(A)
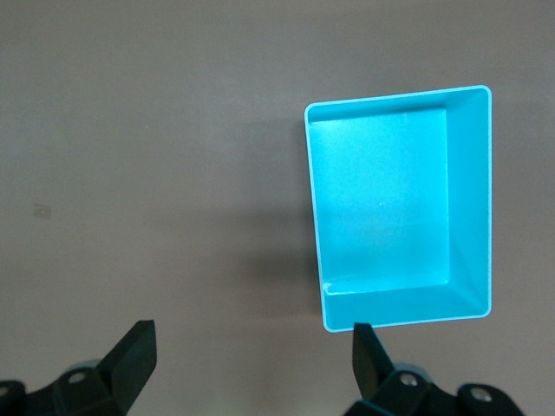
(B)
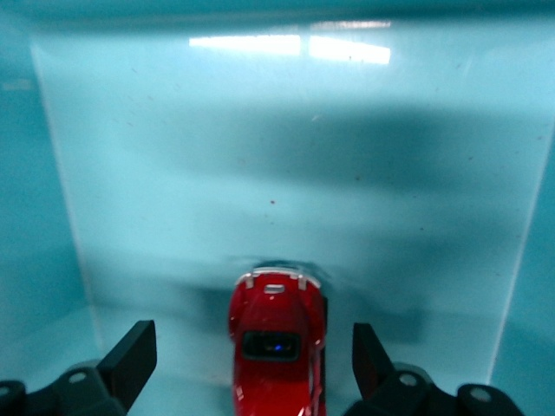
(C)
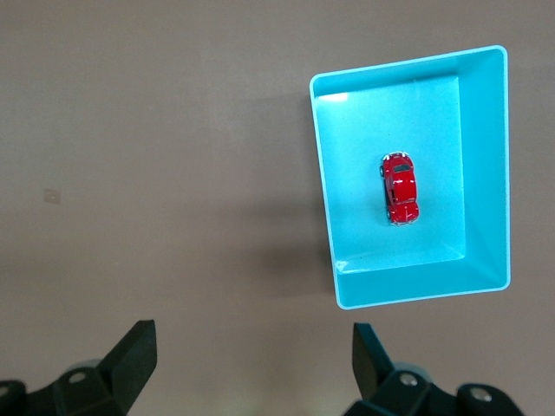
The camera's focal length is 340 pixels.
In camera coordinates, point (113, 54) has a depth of 51.1 cm.
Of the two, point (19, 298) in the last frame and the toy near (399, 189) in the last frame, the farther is point (19, 298) in the last frame.
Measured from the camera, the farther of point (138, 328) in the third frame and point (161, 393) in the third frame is point (161, 393) in the third frame.
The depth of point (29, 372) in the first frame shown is 60.7 cm.
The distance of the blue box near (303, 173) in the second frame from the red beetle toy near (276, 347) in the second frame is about 7.4 cm.
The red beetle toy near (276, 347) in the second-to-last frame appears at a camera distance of 13.7 cm.
